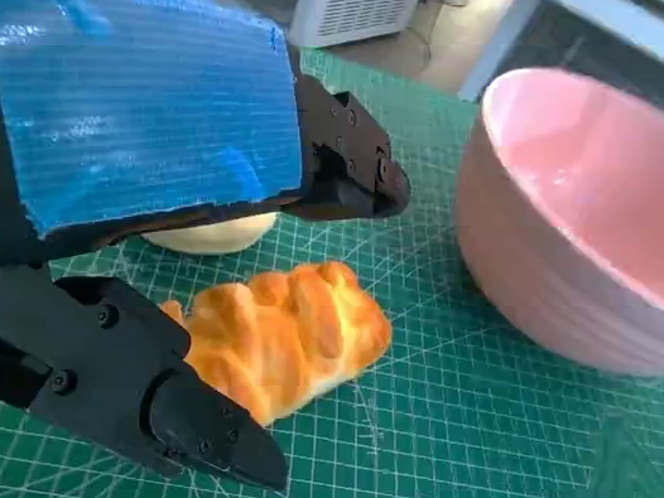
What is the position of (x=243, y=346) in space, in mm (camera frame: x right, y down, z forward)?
(-34, 37, 184)

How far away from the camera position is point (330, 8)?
1.664 m

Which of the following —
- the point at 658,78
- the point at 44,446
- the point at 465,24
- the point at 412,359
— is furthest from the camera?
the point at 465,24

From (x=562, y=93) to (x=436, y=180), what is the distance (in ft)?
0.317

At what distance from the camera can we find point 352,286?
229 millimetres

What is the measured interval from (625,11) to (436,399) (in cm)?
108.9

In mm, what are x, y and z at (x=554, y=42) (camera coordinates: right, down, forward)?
(545, -507, 1256)

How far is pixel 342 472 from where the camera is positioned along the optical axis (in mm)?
209

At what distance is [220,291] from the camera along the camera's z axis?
19.7 centimetres

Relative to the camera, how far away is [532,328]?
10.15 inches

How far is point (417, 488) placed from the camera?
21.6 centimetres

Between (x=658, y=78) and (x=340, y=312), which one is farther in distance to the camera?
(x=658, y=78)

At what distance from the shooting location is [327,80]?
409 mm

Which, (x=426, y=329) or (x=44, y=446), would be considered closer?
(x=44, y=446)

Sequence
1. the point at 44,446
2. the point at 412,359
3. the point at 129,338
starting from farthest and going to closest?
the point at 412,359 > the point at 44,446 > the point at 129,338

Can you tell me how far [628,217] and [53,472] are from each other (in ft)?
1.216

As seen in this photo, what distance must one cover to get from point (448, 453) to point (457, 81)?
1.976m

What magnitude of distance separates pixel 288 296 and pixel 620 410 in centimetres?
21.3

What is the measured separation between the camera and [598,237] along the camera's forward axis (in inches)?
14.10

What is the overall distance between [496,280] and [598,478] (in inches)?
4.46

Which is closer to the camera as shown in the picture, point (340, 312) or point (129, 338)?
point (129, 338)

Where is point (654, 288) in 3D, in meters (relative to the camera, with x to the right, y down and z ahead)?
(0.211, 0.026, 0.332)

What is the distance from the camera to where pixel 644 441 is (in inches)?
10.95
